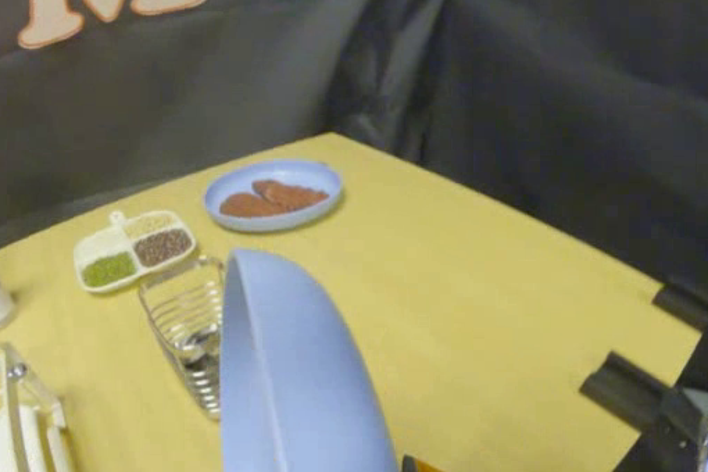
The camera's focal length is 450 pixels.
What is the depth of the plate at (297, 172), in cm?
69.0
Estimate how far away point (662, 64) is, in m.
0.687
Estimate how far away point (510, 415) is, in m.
0.347
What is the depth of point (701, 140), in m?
0.705
